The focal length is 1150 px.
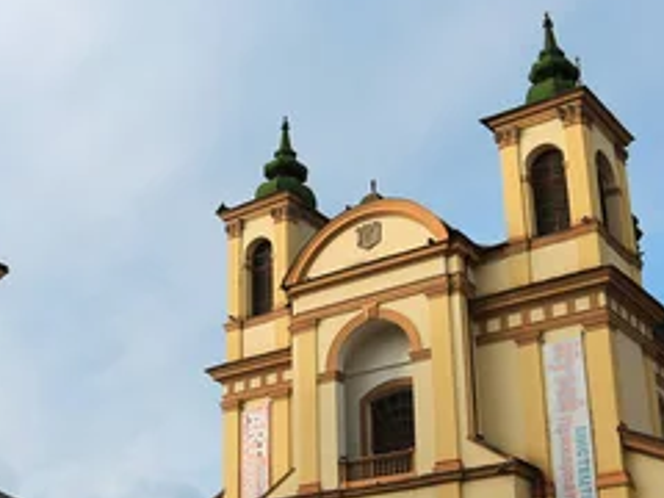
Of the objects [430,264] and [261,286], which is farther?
[261,286]

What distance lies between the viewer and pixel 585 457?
28.3 meters

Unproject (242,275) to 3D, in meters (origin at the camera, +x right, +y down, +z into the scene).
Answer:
(-2.91, 0.86, 37.09)

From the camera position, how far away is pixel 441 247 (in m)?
30.9

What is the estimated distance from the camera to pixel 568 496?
28.2 metres

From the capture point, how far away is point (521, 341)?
30216 millimetres

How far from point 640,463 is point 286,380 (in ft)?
35.4

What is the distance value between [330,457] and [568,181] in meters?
9.68

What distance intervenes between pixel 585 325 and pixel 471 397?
3304mm

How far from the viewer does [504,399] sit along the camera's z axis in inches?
1181

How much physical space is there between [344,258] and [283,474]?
6.38m

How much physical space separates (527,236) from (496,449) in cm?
602

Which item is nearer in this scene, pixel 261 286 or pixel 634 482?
pixel 634 482

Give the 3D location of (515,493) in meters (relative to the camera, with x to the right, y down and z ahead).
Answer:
(4.39, 5.87, 27.63)

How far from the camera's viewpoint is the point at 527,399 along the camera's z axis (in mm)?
29491

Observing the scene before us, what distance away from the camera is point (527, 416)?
29.4 meters

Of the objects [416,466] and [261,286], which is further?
[261,286]

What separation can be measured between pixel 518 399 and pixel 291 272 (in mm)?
7697

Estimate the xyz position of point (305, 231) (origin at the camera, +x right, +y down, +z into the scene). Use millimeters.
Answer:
(-880, -560, 37706)

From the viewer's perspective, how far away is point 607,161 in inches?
1303

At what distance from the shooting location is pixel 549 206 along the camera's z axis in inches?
1254
